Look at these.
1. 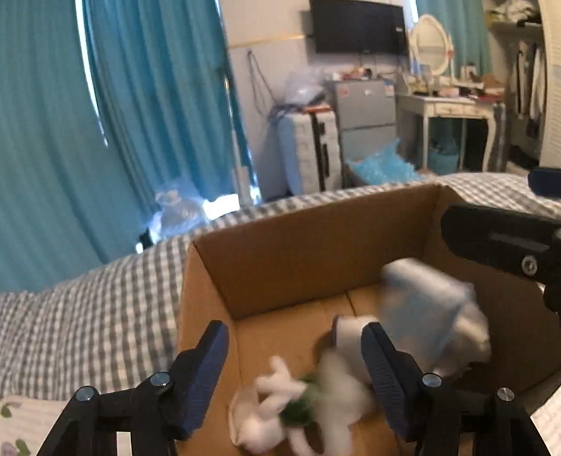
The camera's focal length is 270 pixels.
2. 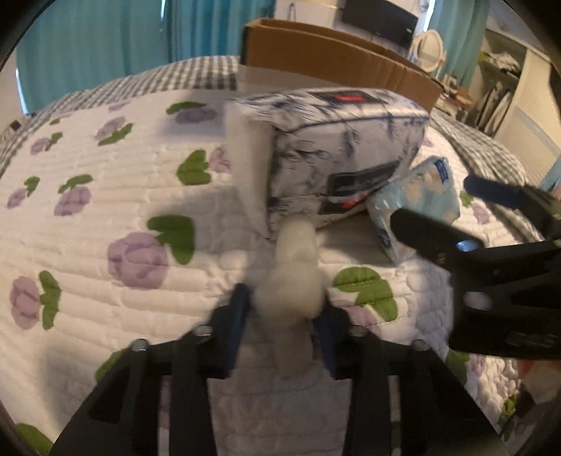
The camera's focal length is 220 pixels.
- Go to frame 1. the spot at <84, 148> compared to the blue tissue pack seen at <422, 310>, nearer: blue tissue pack seen at <422, 310>
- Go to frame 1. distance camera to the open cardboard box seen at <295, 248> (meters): 0.22
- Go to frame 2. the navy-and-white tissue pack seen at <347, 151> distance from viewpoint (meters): 0.09
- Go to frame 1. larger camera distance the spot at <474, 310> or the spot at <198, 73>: spot at <198, 73>
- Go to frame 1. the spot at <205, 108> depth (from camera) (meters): 1.69
